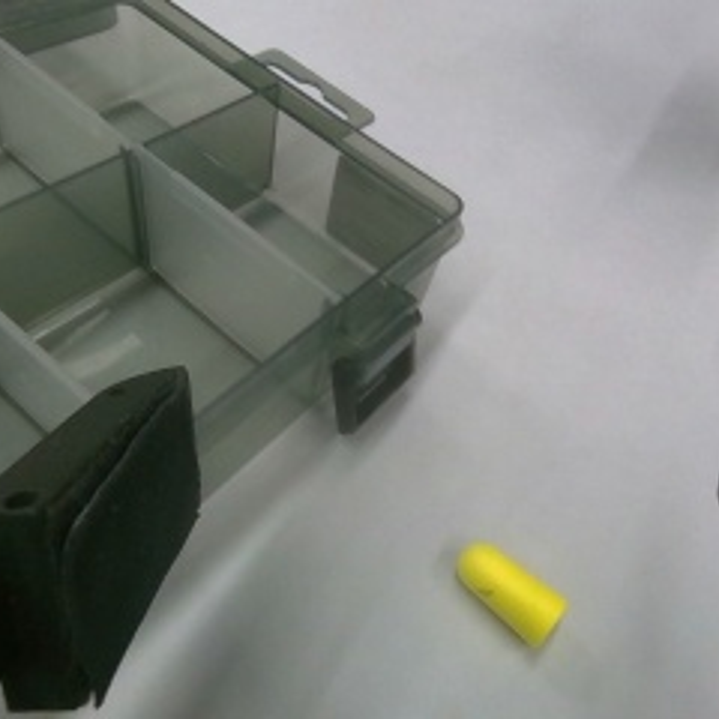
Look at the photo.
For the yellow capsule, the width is 0.5 inches.
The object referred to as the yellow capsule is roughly 1.0 inches long.
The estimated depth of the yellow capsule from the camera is 5.5 inches.
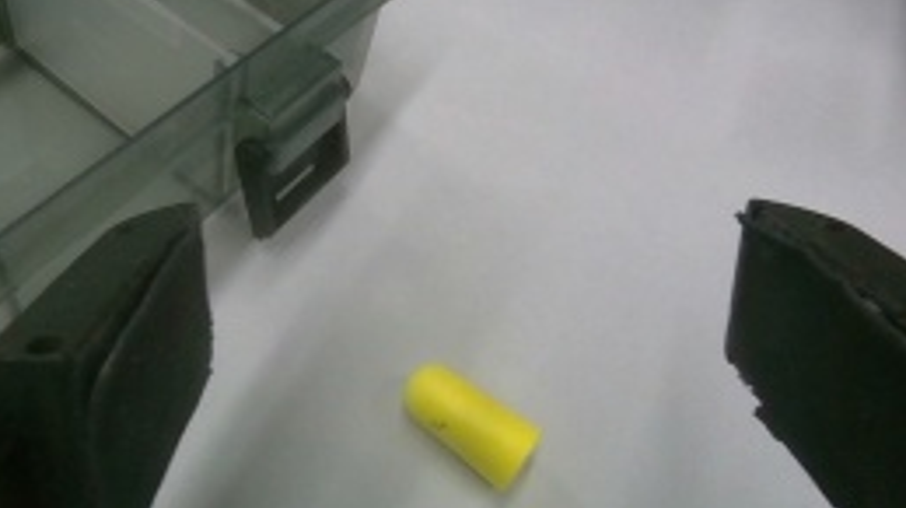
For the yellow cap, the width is 0.5 inches.
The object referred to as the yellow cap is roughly 0.9 inches long.
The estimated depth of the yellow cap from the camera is 5.1 inches.
